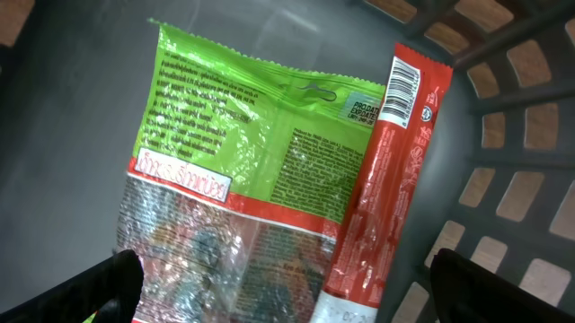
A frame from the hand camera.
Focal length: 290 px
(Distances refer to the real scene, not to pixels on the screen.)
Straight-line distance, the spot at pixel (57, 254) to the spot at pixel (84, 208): 0.03 m.
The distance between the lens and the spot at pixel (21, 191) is 0.15 m.
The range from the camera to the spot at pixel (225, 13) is 0.16 m.
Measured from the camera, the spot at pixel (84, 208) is 0.16 m away.
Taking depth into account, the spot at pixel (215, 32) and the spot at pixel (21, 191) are 0.13 m apart.
